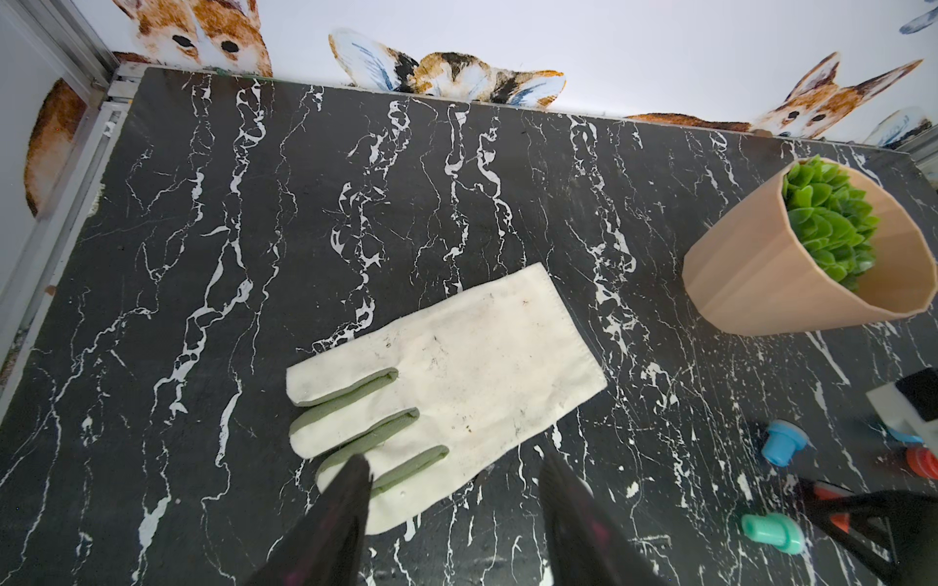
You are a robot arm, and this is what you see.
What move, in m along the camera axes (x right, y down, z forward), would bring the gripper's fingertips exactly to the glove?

(-0.015, 0.030, 0.179)

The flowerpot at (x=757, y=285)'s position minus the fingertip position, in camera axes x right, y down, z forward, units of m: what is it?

(0.257, -0.051, 0.186)

